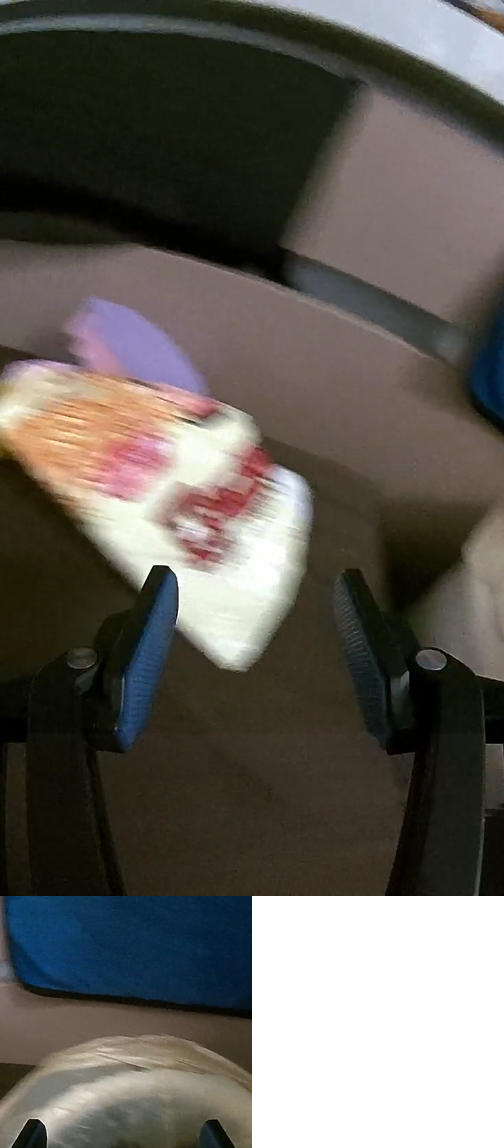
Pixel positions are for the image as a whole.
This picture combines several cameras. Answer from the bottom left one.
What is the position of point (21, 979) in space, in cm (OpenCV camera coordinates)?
(-10.9, -4.7, 27.7)

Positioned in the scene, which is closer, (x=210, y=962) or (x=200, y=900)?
(x=200, y=900)

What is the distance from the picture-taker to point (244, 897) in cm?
19.4

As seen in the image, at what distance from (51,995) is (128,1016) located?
0.083 m

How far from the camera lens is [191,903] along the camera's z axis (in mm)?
209

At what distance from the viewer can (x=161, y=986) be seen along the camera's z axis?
252mm

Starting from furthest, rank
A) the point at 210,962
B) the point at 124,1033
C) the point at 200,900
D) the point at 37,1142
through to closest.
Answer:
the point at 124,1033 > the point at 210,962 > the point at 200,900 > the point at 37,1142

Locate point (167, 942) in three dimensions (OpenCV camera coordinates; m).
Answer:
(0.036, -0.068, 0.231)

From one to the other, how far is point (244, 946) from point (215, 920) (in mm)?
33

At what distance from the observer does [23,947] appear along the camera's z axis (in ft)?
0.860

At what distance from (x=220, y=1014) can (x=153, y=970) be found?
75 millimetres

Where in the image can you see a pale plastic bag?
[78, 1069]

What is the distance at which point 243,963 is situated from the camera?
221mm

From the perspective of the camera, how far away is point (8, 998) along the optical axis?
314 mm

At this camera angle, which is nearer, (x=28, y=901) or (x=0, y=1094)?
(x=28, y=901)

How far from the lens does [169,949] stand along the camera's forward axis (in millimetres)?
234

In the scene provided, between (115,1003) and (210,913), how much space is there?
128 mm

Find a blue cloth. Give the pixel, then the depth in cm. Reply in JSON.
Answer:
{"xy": [192, 902], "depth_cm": 20.9}

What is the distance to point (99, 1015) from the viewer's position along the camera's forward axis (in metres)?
0.292
